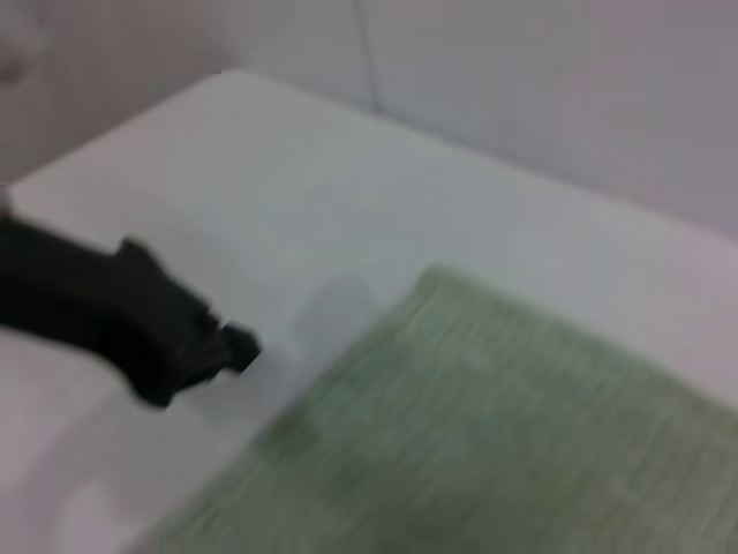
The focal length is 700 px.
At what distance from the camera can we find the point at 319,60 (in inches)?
23.55

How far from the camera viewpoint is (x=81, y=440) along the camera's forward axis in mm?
386

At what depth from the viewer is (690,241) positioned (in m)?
0.434

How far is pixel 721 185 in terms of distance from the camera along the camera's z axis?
1.337ft

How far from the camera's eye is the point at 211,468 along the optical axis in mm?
363

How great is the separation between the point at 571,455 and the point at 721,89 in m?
0.207

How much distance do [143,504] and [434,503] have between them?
0.476ft

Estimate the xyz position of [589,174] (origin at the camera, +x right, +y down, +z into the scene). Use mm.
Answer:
(143, -69, 470)

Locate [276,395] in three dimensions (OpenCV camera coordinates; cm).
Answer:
(-5.6, 6.5, 39.1)

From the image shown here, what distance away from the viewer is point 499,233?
46.5cm

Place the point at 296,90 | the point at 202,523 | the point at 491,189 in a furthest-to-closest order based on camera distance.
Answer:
the point at 296,90, the point at 491,189, the point at 202,523

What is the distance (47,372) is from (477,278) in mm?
269

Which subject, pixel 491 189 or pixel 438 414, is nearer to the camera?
pixel 438 414

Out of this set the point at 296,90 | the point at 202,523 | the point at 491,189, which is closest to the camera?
the point at 202,523

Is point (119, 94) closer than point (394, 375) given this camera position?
No

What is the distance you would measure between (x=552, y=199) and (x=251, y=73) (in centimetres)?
34.7

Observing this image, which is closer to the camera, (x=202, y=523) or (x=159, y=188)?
(x=202, y=523)

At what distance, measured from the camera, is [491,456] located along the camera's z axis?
345 mm

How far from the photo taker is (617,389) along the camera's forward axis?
0.364m

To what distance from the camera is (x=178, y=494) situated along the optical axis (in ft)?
1.159

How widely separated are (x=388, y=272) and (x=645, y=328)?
0.158 meters

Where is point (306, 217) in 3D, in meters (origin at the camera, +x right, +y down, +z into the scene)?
(-0.052, -0.045, 0.510)

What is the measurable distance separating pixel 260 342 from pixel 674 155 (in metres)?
0.270
